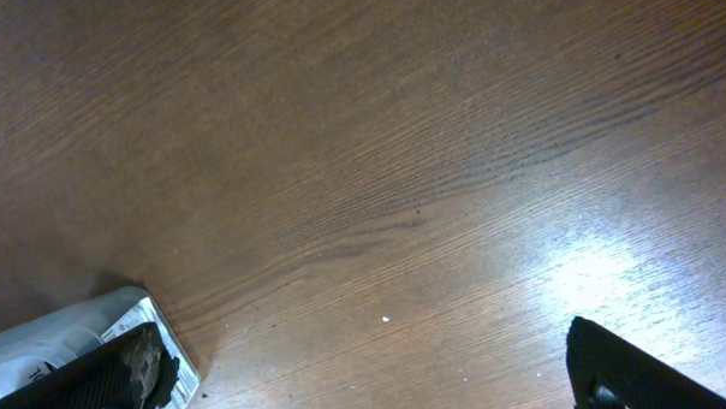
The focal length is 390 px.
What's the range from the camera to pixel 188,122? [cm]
about 27.5 centimeters
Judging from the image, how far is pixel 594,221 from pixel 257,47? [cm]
about 26.4 centimeters
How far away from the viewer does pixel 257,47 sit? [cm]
about 25.8 centimeters
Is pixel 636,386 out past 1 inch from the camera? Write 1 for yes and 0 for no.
1
